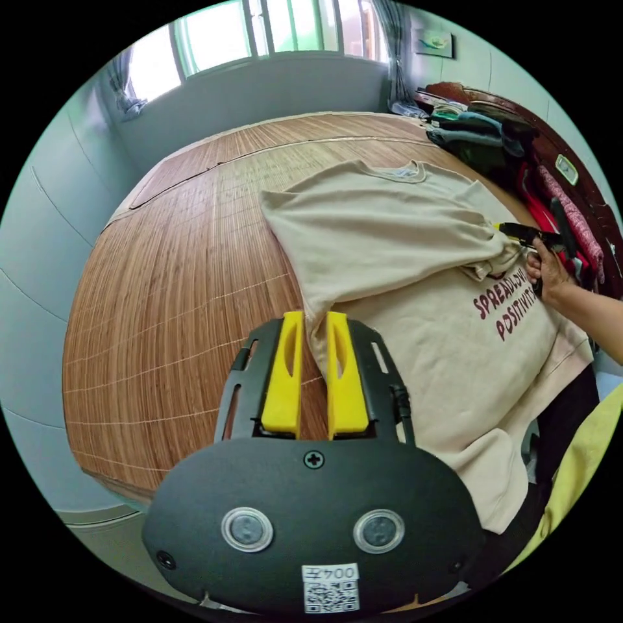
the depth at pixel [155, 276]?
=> approx. 261 mm
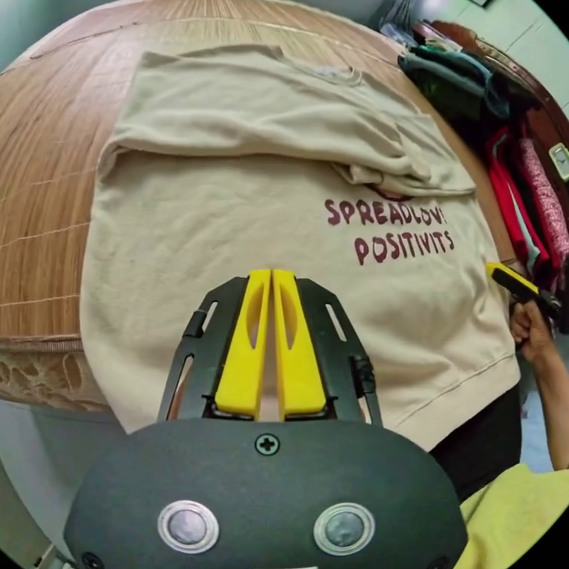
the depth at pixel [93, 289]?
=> approx. 140 mm
